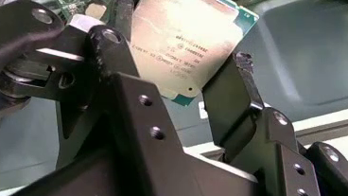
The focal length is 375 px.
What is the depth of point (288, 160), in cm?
9.7
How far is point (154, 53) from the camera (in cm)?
14.9
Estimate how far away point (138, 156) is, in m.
0.07
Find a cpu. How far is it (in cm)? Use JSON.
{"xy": [181, 47], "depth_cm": 14.7}
